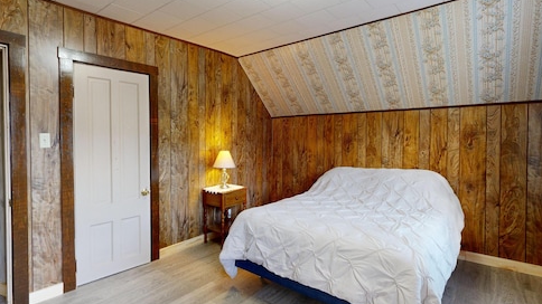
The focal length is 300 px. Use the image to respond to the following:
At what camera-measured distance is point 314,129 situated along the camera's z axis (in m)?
4.46

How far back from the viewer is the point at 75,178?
253 cm

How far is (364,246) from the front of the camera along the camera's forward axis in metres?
2.04

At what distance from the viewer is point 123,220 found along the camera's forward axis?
2902 mm

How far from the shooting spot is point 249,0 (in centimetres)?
240

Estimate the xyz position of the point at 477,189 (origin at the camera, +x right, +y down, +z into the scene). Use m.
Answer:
(2.18, 0.39, 3.42)

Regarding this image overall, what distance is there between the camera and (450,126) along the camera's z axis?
11.6 feet

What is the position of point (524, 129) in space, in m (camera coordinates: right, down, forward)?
(2.47, -0.24, 3.18)

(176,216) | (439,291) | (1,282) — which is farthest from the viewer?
(176,216)

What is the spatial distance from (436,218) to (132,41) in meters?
3.28

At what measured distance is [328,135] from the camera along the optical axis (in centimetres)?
433

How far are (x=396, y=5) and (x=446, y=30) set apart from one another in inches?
22.2

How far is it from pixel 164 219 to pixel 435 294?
2.62 m

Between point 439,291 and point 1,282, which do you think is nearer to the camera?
point 439,291

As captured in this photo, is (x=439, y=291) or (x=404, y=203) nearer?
(x=439, y=291)

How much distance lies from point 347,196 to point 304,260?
148 cm

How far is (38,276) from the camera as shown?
7.65 feet

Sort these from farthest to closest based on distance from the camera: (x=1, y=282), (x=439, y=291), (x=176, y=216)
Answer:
(x=176, y=216)
(x=1, y=282)
(x=439, y=291)

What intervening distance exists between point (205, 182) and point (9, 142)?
2121mm

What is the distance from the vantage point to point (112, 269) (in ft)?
9.31

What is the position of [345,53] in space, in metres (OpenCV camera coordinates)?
(0.81, -1.10, 3.35)

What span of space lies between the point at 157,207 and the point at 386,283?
7.65 ft
